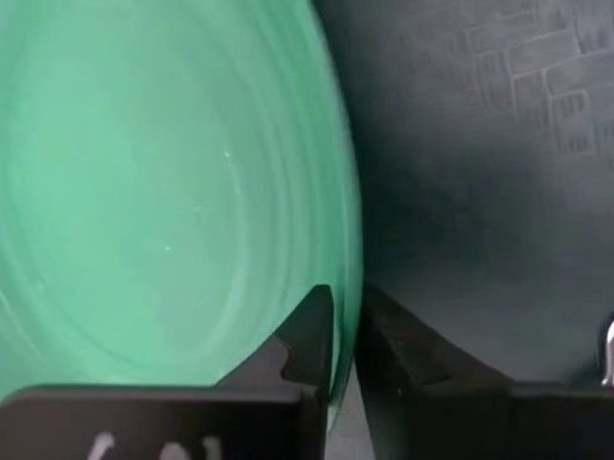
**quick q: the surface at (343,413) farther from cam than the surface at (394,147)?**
Yes

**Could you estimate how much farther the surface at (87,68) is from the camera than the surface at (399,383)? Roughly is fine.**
Estimated 80 mm.

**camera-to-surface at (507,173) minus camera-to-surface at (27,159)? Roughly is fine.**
About -50 mm.

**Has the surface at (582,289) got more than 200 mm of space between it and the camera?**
No

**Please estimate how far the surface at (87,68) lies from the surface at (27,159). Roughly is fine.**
They're about 54 mm apart.

